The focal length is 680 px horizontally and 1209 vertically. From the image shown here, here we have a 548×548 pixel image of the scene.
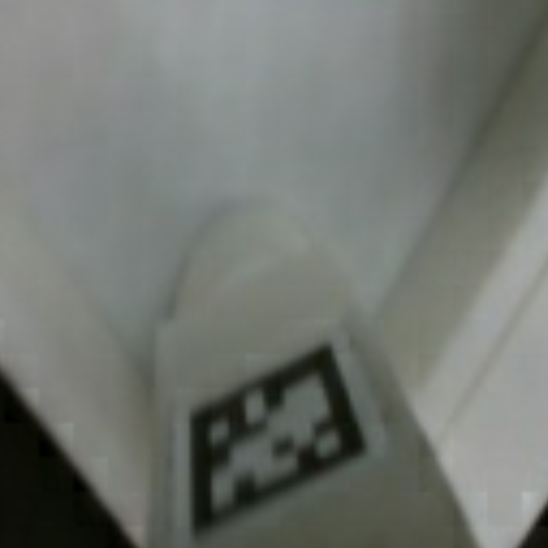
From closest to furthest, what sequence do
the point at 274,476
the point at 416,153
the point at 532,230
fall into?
the point at 274,476, the point at 532,230, the point at 416,153

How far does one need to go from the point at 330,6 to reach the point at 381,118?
0.02 meters

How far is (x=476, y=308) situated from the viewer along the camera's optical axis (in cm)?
12.1

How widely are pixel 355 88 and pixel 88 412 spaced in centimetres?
6.4

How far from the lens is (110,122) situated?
0.437 feet

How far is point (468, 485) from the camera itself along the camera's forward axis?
12.7cm

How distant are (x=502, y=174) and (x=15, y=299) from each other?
0.292 feet

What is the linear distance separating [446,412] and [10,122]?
8.8 centimetres

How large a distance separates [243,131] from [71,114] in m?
0.03

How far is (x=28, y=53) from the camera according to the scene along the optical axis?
129 mm

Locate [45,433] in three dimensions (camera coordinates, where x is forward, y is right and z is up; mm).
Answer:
(144, -49, -19)

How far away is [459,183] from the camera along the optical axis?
0.470 feet

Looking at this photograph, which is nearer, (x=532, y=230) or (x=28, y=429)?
(x=532, y=230)

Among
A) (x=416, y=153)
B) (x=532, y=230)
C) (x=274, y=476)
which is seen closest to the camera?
(x=274, y=476)

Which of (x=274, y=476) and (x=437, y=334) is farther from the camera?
(x=437, y=334)

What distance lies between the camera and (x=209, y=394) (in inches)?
3.74

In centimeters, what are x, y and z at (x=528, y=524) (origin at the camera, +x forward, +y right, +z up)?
(13.0, 4.8, -2.6)

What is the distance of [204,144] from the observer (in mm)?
137

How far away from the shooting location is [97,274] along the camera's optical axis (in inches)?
5.43

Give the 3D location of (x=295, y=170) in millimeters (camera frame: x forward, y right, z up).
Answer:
(140, 4, 12)

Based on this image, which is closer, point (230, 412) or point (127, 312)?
point (230, 412)

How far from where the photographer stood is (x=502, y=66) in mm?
142

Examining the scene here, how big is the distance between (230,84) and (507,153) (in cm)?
5.4
